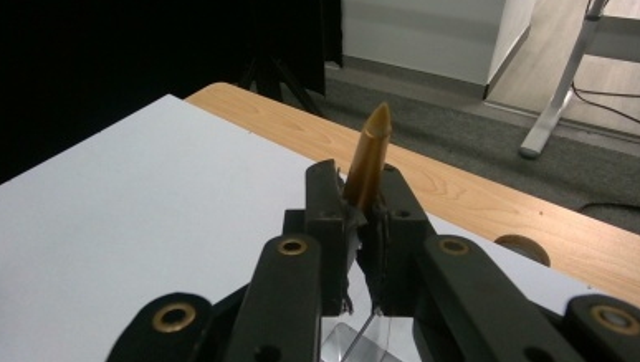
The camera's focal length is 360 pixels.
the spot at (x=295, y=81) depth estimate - 5.0 feet.
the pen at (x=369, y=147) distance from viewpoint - 0.3 feet.
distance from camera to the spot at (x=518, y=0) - 4.8 feet.
